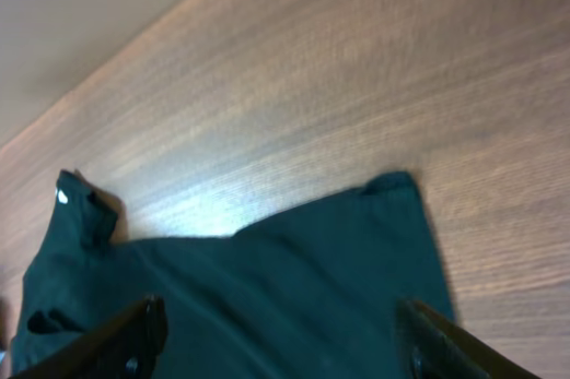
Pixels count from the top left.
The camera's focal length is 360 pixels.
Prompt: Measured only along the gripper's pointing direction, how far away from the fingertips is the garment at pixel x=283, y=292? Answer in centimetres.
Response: 16.8 cm from the fingertips.

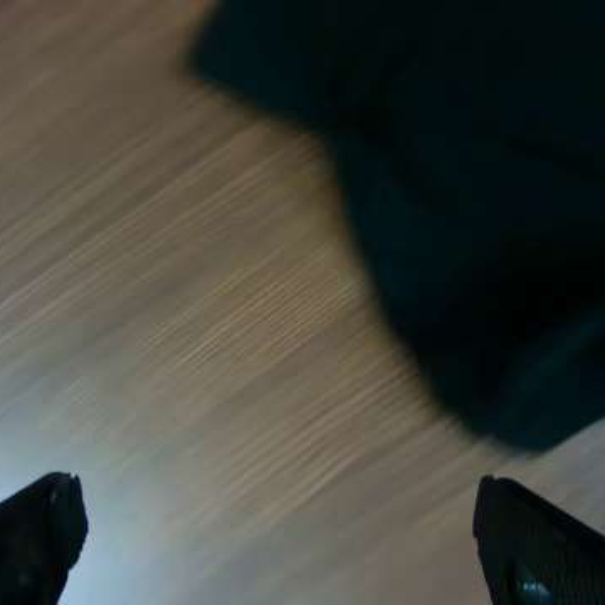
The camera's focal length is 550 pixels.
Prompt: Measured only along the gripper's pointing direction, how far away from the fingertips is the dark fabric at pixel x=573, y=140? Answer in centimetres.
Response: 15.1 cm from the fingertips.

